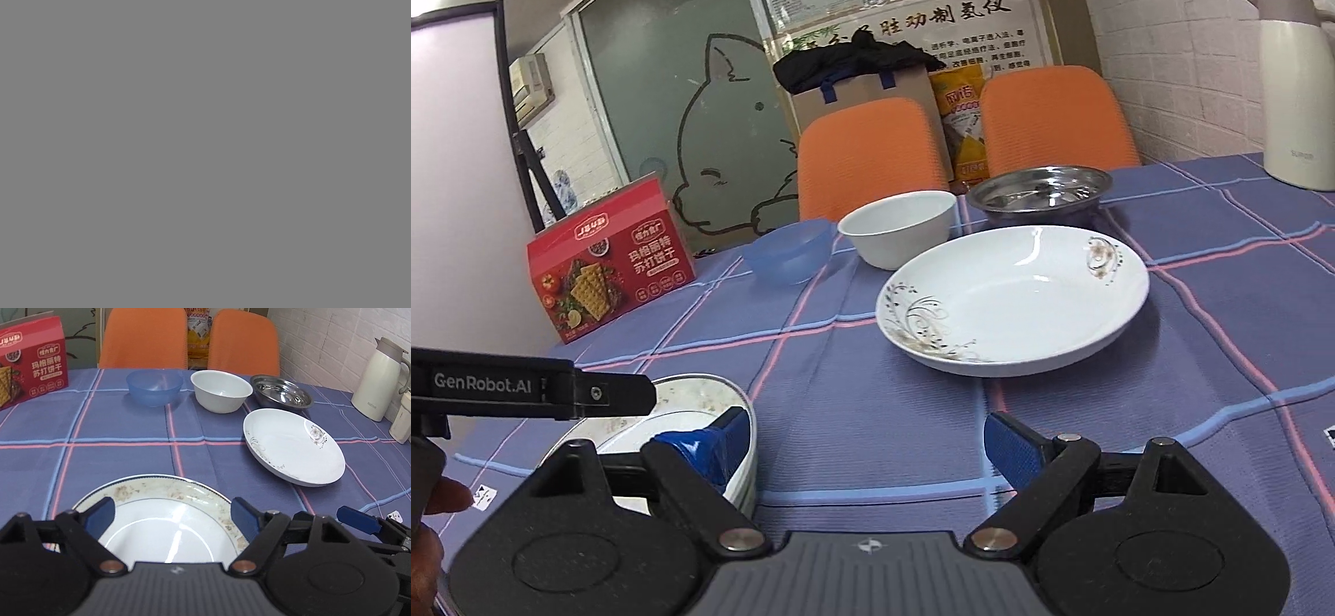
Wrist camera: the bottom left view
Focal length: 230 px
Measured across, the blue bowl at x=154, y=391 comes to 8.7 cm.
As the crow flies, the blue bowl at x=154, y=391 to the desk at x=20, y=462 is 22.9 cm.
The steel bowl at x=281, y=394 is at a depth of 45.0 cm.
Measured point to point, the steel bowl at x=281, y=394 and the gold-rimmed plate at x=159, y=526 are 39.3 cm apart.
